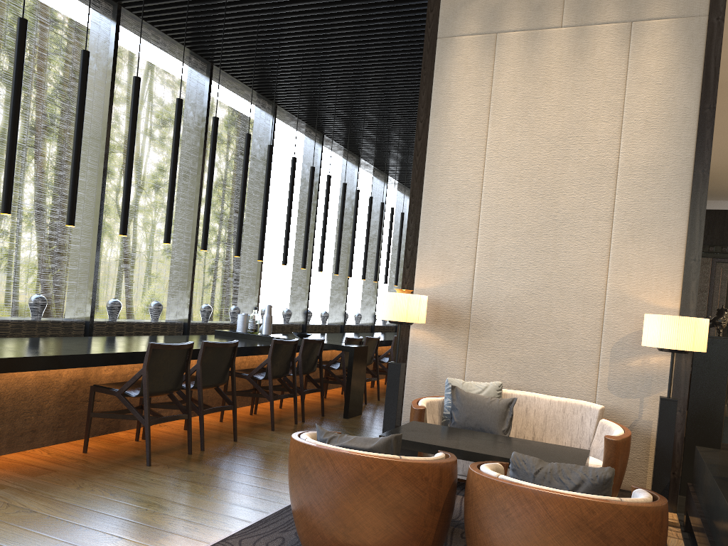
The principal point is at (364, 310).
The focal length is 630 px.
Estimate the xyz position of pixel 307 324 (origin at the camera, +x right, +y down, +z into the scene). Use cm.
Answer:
(-95, 24, 1059)

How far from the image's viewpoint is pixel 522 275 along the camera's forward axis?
4708 millimetres

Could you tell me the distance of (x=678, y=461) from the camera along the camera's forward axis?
4252mm

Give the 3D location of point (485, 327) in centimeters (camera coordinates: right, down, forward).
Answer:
(93, 13, 481)

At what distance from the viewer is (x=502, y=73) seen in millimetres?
4813

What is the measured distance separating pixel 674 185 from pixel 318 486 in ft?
10.8

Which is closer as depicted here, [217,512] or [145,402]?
[217,512]

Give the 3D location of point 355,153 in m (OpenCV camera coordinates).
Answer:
(-0.16, -2.86, 11.47)

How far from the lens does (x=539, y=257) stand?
467cm

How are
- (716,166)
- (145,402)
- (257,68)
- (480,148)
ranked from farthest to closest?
(716,166)
(257,68)
(480,148)
(145,402)

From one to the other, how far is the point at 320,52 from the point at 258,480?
16.2ft

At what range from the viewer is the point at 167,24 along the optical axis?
657 cm

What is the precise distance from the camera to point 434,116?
501 cm

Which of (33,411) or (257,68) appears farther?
(257,68)

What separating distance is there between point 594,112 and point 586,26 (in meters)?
0.64

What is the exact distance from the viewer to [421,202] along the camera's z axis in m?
5.04

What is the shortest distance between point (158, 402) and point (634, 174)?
3.95 meters

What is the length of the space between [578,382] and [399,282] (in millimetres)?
10089

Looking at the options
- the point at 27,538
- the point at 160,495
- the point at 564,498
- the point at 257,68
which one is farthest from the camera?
the point at 257,68

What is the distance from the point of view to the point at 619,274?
4.45 m

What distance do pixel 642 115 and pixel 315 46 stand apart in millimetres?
3747

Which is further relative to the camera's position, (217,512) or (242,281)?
(242,281)

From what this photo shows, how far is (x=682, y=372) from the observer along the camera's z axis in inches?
168
